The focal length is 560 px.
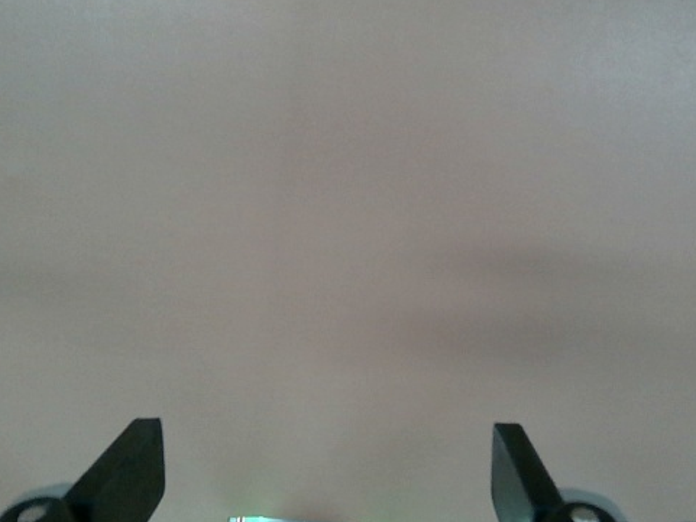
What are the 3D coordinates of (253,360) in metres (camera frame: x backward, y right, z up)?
(-0.655, -0.107, -0.114)

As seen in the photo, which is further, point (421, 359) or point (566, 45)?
point (421, 359)

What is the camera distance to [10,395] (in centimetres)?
66.2

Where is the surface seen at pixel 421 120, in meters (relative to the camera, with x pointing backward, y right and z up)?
(-0.574, 0.077, 0.146)

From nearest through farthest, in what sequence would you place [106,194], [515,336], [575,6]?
[575,6]
[106,194]
[515,336]

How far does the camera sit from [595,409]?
68.4cm

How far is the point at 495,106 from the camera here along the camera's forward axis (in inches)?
22.46

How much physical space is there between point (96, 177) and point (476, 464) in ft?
1.824

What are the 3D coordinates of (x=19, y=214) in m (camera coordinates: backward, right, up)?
(-0.598, -0.346, 0.049)

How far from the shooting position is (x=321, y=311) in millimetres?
637

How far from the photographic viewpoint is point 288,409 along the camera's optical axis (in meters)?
0.675

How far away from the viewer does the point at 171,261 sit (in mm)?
616

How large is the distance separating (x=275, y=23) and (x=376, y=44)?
4.02 inches

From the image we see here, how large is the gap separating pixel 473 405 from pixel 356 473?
168 millimetres

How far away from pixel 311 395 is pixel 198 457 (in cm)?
15.9

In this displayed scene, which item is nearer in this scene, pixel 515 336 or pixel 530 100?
pixel 530 100

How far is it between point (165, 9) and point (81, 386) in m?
0.428

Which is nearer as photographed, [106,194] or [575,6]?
[575,6]

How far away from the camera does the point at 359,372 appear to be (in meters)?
0.662

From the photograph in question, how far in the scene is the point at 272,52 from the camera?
55.1 centimetres

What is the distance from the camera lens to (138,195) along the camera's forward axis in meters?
0.594

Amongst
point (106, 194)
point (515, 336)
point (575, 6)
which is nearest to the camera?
point (575, 6)

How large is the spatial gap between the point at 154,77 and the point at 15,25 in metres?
0.138
